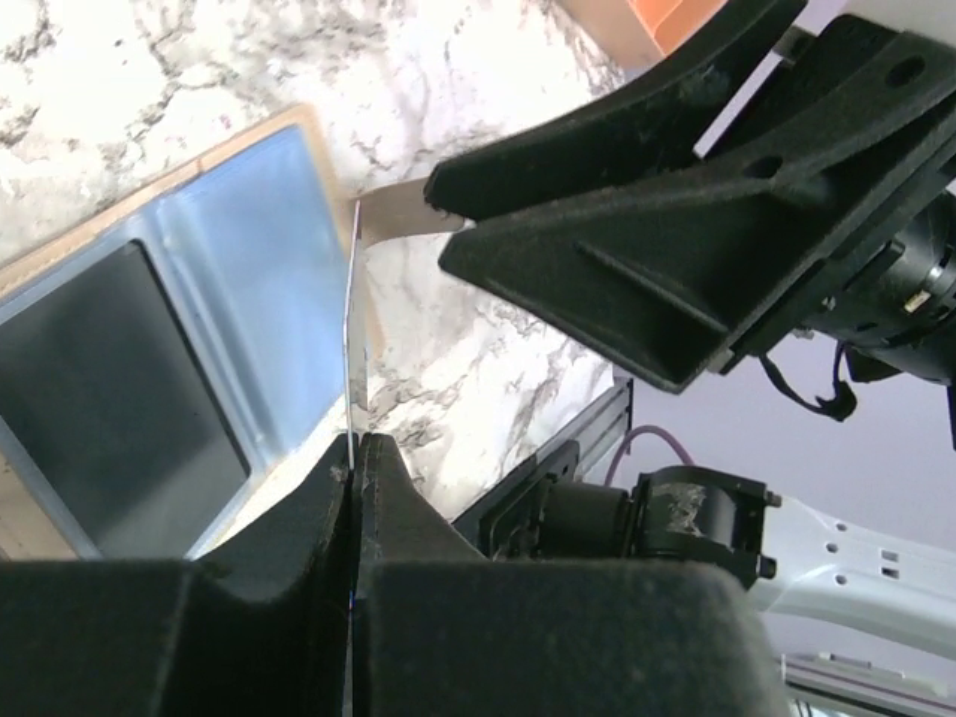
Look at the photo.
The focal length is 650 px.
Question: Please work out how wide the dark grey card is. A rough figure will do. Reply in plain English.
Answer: To grasp the dark grey card, the gripper must open about 5 cm.

